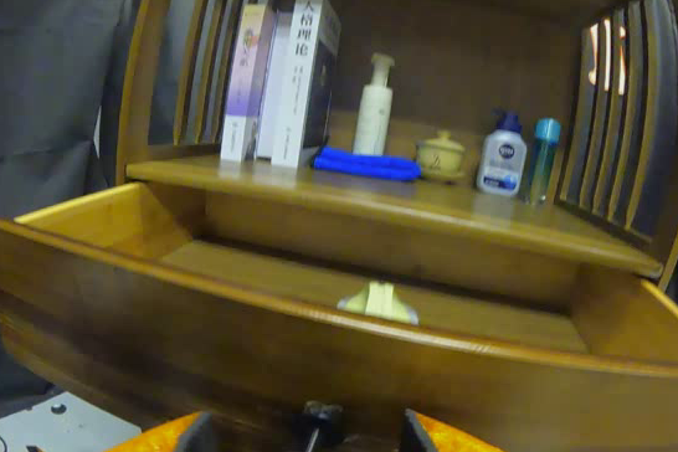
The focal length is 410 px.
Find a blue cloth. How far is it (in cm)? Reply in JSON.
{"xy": [364, 165], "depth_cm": 49.1}
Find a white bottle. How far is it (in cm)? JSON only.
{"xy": [375, 93], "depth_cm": 51.6}
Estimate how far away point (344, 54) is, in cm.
59.3
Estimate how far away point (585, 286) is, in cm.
38.7
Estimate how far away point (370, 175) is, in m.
0.493
